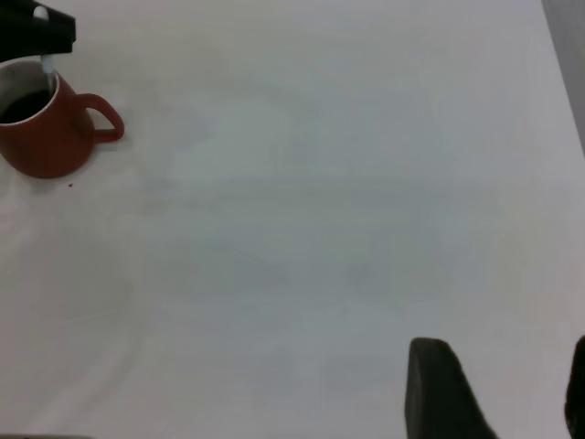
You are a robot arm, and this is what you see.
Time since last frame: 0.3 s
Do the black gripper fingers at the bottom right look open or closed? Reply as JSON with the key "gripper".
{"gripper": "open"}
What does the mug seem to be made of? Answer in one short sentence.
The mug seems to be made of glazed ceramic.
How much distance separates the camera from the spot at <89, 131> in cm?
56.8
Find the depth of the cup @ <45, 129>. (in cm)
51.7
How far does the camera sit from the spot at <123, 398> in cm?
46.1
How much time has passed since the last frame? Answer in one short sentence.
It has been 0.3 s since the last frame.
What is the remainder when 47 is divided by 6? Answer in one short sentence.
The remainder is 5.
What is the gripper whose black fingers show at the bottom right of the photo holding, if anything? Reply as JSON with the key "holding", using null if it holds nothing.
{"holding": null}
